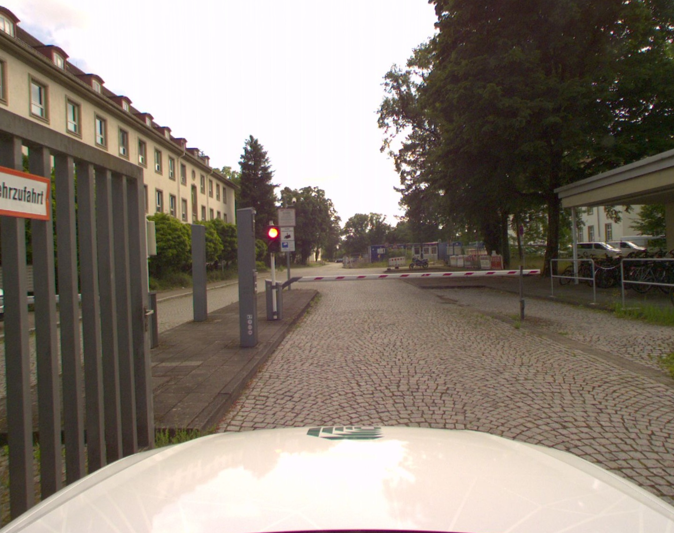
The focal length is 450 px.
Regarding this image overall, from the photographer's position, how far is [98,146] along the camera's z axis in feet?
9.09

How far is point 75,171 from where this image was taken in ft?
8.35

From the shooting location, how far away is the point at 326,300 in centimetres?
1617

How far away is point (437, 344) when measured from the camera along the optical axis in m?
7.57

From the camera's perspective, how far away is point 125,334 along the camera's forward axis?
10.1ft

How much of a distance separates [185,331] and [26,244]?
7047mm

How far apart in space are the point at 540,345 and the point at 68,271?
678 cm

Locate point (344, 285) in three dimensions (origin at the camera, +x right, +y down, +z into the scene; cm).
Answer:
(43, 101, 2507)

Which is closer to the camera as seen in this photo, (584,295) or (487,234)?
(584,295)

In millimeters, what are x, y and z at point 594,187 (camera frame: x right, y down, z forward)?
(8919, -2714, 15601)

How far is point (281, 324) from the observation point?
31.1 ft

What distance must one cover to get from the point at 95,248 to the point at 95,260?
0.09 metres

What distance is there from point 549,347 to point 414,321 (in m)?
3.56

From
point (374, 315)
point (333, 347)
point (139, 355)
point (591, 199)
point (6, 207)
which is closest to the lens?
point (6, 207)

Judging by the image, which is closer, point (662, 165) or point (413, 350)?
point (413, 350)

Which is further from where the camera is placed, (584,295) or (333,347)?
(584,295)

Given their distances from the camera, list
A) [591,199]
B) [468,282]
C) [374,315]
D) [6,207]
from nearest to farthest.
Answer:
[6,207], [374,315], [591,199], [468,282]

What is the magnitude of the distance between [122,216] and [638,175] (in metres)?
14.6

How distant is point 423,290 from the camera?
2115 centimetres

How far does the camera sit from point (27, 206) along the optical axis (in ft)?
7.07

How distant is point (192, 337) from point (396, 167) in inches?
1601

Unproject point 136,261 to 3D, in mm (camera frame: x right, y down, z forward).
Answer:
(-1457, -40, 3300)

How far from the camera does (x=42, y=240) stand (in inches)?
91.4
